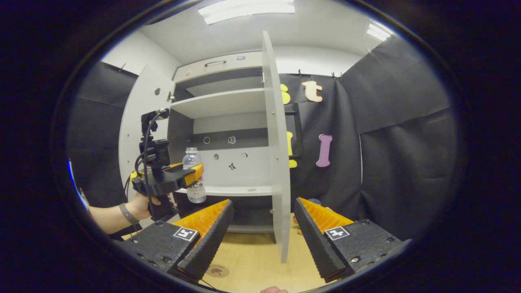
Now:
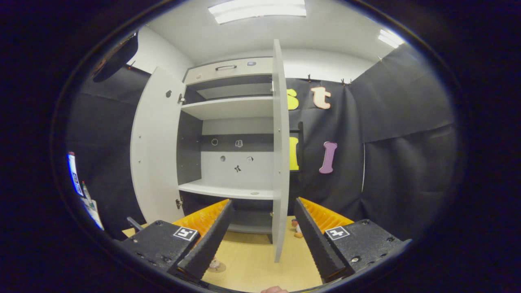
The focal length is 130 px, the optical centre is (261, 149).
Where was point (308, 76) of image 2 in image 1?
[299, 71]
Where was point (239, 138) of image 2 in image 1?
[232, 135]
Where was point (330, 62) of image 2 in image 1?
[319, 56]
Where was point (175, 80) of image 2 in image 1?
[164, 78]
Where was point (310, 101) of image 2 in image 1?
[302, 95]
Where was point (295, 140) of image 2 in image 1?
[290, 134]
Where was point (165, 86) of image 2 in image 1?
[153, 84]
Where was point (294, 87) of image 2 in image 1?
[284, 82]
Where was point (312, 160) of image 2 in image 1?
[308, 153]
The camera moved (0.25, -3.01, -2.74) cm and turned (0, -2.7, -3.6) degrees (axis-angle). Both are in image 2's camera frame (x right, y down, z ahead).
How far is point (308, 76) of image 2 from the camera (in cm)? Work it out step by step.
Match in image 1: (299, 71)
Lens distortion: too large to triangulate
Depth by eye ≈ 105.2 cm
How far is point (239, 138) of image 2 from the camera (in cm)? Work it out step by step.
Match in image 1: (232, 135)
Lens distortion: small
Without the rotation = (232, 135) rotated by (0, 2.7, 3.6) degrees = (239, 134)
Disparity in y = 134 − 138 = -4 px, too small to triangulate
Depth by eye ≈ 80.6 cm
